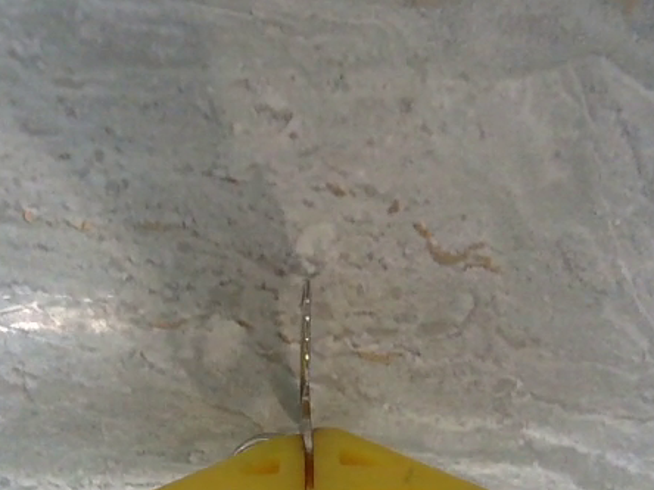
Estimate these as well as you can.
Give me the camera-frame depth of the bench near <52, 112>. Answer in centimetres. Close to 8.1 centimetres.
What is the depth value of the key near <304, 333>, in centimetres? The key near <304, 333> sits about 9.5 centimetres away.
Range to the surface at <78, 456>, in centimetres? Maybe 9.9 centimetres.
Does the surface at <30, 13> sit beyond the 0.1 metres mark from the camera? No
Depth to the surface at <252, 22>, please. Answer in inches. Approximately 3.1 inches.
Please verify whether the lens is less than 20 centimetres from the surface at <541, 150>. Yes
